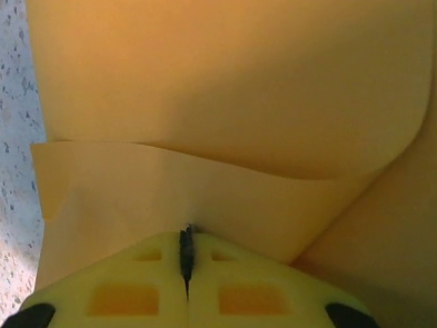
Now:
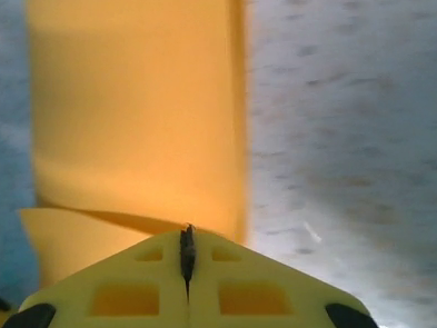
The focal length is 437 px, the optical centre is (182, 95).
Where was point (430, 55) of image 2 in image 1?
out of view
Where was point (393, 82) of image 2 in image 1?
out of view
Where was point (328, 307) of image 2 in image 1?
on the gripper
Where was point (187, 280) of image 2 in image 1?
on the gripper
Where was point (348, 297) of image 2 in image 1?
on the gripper
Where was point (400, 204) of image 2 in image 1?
out of view
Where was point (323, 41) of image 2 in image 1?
out of view
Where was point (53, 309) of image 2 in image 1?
on the gripper
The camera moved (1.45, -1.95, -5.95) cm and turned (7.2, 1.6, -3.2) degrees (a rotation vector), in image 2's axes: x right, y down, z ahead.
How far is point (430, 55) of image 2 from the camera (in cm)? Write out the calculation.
In image 1: out of view, so can't triangulate
Depth: about 9.1 cm
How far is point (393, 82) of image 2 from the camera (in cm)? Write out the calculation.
In image 1: out of view, so can't triangulate
Depth: about 9.6 cm
